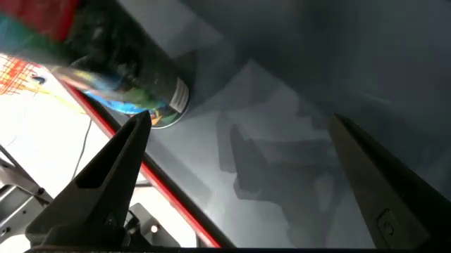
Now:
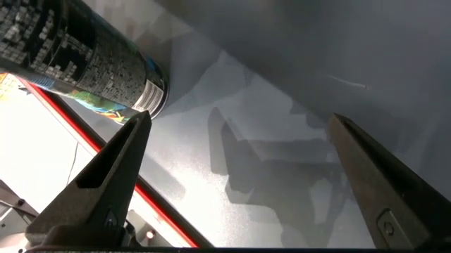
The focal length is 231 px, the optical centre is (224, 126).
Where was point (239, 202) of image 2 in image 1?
[247, 198]
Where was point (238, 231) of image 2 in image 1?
[246, 224]
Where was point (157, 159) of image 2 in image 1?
[178, 155]
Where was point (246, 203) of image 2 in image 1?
[254, 199]
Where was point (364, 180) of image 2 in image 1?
on the gripper
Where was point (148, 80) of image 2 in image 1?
[179, 86]
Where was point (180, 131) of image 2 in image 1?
[200, 132]
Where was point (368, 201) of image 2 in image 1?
on the gripper
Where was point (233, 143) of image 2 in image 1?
[247, 146]
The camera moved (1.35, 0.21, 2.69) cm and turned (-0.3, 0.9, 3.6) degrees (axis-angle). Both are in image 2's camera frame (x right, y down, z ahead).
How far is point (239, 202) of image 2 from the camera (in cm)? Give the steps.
Match in image 1: (247, 198)
Lens distortion: small
With the camera's turn undone = (247, 198) rotated by (0.3, -0.9, -3.6) degrees = (248, 195)
Parallax in x = 248 - 239 = 9 px, too small to triangulate
Depth by eye ~ 21.2 cm
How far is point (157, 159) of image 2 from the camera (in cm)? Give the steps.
Match in image 1: (178, 155)
Lens distortion: small
With the camera's turn undone = (178, 155) rotated by (0.3, -0.9, -3.6) degrees = (176, 157)
Parallax in x = 176 - 157 = 19 px
Pixels from centre = 176 - 224 = -48 px
Depth = (focal length * move right - pixels from centre * move ahead) / parallax = (231 * 1.35 - (-48) * 2.69) / 19 = (311.85 - (-129.12)) / 19 = 440.97 / 19 = 23.2 cm
